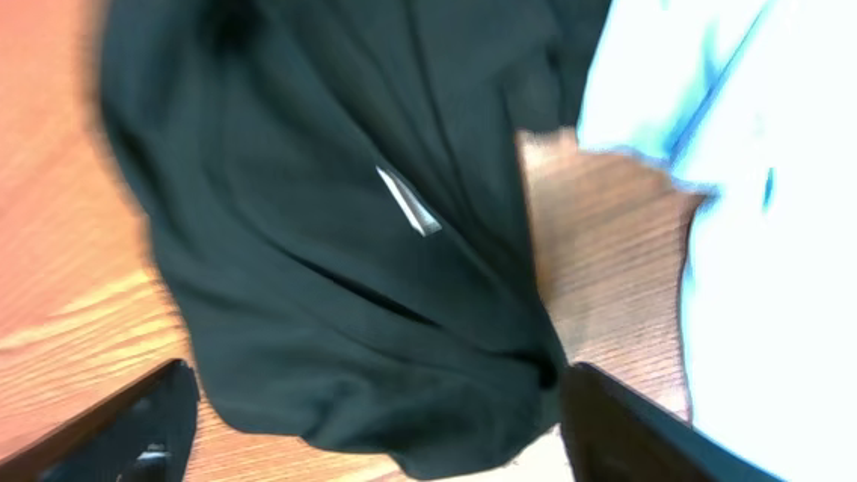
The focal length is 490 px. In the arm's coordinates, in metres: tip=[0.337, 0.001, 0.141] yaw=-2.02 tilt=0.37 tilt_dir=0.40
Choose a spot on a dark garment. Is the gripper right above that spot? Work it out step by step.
Dark garment: pixel (316, 59)
Spot straight below the gripper: (458, 238)
Error right in the picture ≈ -0.066 m
Error up in the picture ≈ 0.076 m
Picture right, in the arm's axes = (cos(yaw), sin(yaw)) = (cos(-2.02), sin(-2.02)) = (-0.434, -0.901)
Picture up, in the arm's axes = (-sin(yaw), cos(yaw)) = (0.901, -0.434)
Move = error right × picture right + error up × picture up = -0.066 × (-0.434, -0.901) + 0.076 × (0.901, -0.434) = (0.097, 0.026) m
Target = tip + move = (0.337, 0.001) + (0.097, 0.026) = (0.434, 0.027) m
Length of the move = √(0.097² + 0.026²) = 0.100 m
Lined up (within 0.02 m)? 0.100 ≥ 0.02, so no
